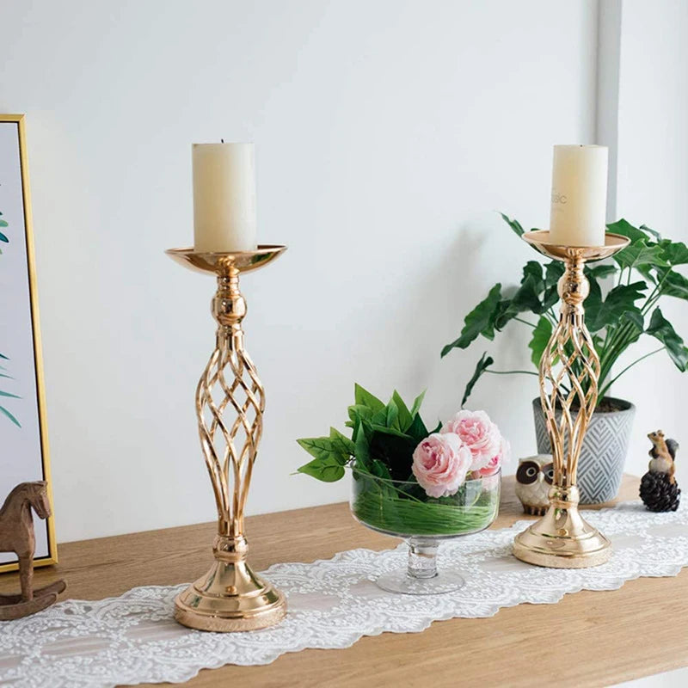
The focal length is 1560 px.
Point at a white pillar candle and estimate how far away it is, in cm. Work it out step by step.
Location: (224, 197)
Endpoints: (223, 143), (224, 251)
Apparent span = √((224 - 223)² + (251 - 143)²) = 108 px
Real span ≈ 11.6 cm
Distance = focal length · real span / apparent span = 1560 · 11.6 / 108 = 167.6 cm
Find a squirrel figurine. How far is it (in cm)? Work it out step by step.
Location: (660, 476)
Endpoints: (660, 511), (661, 431)
Apparent span = √((661 - 660)² + (511 - 431)²) = 80 px
Real span ≈ 10.7 cm
Distance = focal length · real span / apparent span = 1560 · 10.7 / 80 = 208.7 cm
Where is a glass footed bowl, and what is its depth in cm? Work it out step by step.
Location: (422, 525)
Endpoints: (353, 516), (489, 525)
Apparent span = √((489 - 353)² + (525 - 516)²) = 136 px
Real span ≈ 15.6 cm
Distance = focal length · real span / apparent span = 1560 · 15.6 / 136 = 178.9 cm
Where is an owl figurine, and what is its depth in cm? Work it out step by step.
Location: (535, 483)
Endpoints: (532, 515), (537, 454)
Apparent span = √((537 - 532)² + (515 - 454)²) = 61 px
Real span ≈ 8.1 cm
Distance = focal length · real span / apparent span = 1560 · 8.1 / 61 = 207.1 cm
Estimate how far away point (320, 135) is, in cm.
204.0
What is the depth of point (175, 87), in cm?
194.4
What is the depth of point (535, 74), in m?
2.19
